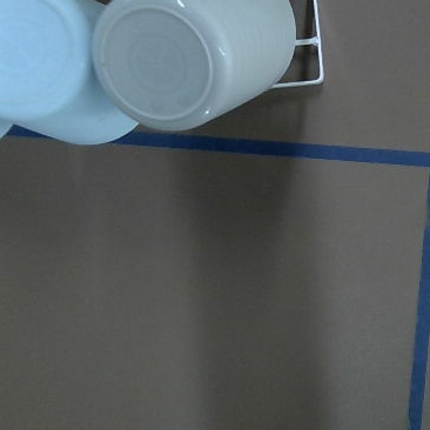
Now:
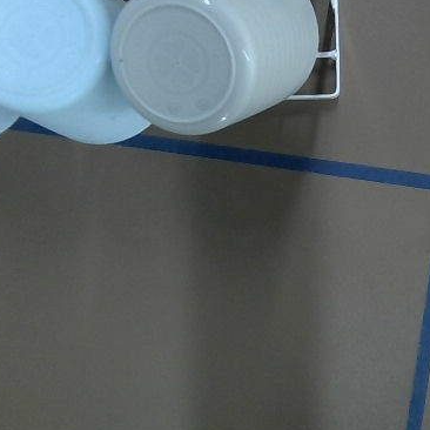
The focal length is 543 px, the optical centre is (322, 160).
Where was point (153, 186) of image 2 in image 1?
[149, 181]
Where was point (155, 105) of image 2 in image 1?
[139, 104]
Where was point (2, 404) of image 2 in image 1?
[23, 399]
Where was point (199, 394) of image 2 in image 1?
[209, 377]
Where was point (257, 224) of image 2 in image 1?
[253, 211]
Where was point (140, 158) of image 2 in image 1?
[135, 154]
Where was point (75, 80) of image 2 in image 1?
[61, 86]
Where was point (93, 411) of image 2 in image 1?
[109, 400]
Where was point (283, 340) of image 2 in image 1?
[286, 320]
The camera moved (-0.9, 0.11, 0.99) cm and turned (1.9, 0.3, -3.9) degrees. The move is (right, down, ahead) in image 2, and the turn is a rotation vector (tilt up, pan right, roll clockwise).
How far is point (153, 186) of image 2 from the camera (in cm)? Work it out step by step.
Match in image 1: (149, 181)
Lens distortion: small
Without the rotation = (149, 181) rotated by (-1.9, -0.3, 3.9) degrees = (144, 187)
Parallax in x = 144 − 153 = -9 px, too small to triangulate
Depth ≈ 36.7 cm
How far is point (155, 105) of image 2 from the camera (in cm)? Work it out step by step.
Match in image 1: (139, 104)
Lens distortion: small
Without the rotation = (139, 104) rotated by (-1.9, -0.3, 3.9) degrees = (140, 110)
Parallax in x = 140 − 155 = -15 px
Pixels from centre = 140 − 322 = -182 px
Depth = (focal length × move right − pixels from centre × move ahead) / parallax = (543 × (-0.9) − (-182) × 0.99) / (-15) = (-488.7 − (-180.18)) / (-15) = -308.52 / (-15) = 20.6 cm
